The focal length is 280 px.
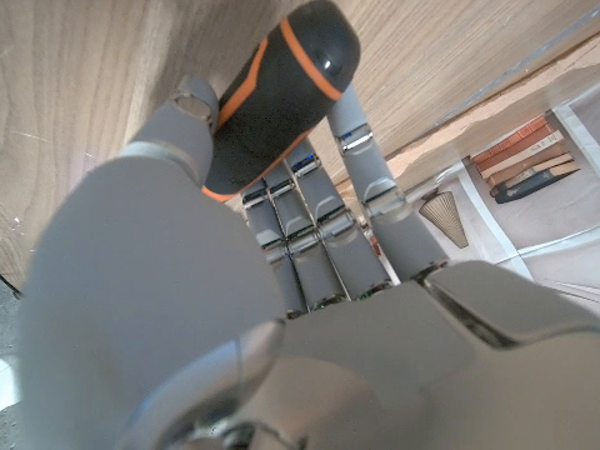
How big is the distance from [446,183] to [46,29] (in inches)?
25.93

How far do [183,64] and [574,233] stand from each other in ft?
2.046

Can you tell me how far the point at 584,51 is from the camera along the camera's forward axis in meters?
0.329

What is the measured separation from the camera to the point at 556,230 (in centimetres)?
50.1

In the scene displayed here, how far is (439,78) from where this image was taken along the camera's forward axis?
0.278 metres

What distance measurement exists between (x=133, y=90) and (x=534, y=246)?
65.1cm

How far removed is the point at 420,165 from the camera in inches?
21.13

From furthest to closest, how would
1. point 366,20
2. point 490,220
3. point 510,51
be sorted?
point 490,220 > point 510,51 > point 366,20

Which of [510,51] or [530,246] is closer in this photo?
[510,51]

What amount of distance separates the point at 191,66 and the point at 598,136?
0.608 metres

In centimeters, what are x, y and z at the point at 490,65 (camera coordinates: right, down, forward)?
(19.0, -14.6, 29.1)

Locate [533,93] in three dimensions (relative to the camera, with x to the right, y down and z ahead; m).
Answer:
(0.319, -0.166, 0.401)

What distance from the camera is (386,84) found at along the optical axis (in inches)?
10.07

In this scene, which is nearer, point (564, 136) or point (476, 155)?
point (564, 136)

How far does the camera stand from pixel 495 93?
0.356 m

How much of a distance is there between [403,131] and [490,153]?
1.029ft

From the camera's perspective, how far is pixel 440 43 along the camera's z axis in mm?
231

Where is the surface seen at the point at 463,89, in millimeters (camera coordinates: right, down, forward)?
(178, -137, 317)

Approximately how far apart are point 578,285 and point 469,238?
17.6cm

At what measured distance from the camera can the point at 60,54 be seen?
13.2 cm

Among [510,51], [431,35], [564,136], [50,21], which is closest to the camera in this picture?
[50,21]

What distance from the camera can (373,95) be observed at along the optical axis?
0.265m

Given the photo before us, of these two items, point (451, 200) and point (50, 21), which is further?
point (451, 200)
